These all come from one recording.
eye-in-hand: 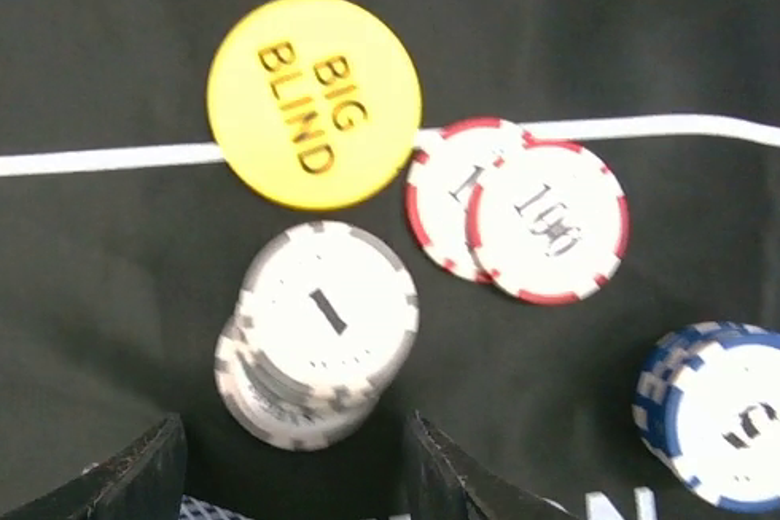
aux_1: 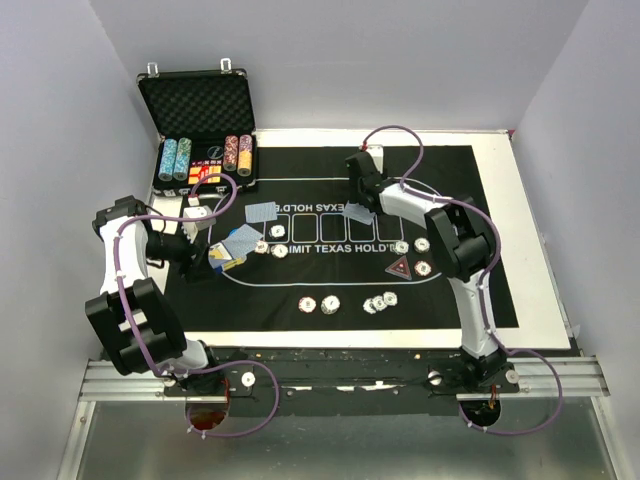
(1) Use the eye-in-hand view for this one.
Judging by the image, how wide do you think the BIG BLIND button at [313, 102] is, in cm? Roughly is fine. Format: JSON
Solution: {"result_cm": 5}
